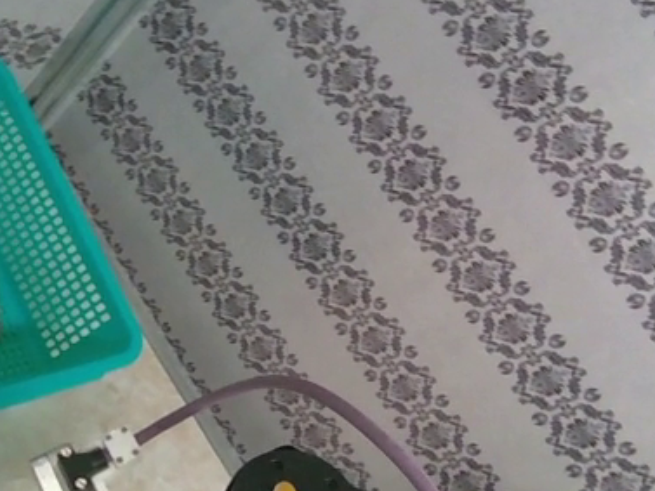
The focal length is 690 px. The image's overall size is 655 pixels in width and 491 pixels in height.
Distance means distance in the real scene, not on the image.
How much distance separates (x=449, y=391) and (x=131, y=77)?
20.22 inches

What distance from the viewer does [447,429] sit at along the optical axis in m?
0.710

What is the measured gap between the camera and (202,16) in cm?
76.1

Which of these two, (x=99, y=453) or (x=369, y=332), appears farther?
(x=369, y=332)

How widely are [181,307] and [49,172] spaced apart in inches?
10.05

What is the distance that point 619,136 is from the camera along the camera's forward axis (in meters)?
0.601

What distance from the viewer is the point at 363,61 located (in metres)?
0.689

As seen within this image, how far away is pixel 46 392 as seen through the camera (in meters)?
0.509

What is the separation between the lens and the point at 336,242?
73.4 centimetres

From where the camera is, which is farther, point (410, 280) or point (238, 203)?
point (238, 203)

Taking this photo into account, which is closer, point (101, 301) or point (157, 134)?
point (101, 301)

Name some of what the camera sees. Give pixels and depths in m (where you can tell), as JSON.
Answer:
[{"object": "teal basket", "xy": [75, 266], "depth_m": 0.633}, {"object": "lilac hose", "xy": [330, 401]}]

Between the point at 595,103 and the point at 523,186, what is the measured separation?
0.300 feet

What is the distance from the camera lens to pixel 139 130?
0.824m

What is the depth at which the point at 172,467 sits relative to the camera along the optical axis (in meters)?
0.691

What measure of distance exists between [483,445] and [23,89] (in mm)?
687

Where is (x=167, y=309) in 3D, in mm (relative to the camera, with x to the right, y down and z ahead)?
(-200, 81, 847)

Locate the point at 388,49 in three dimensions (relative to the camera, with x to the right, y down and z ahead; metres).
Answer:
(0.058, -0.188, 0.676)
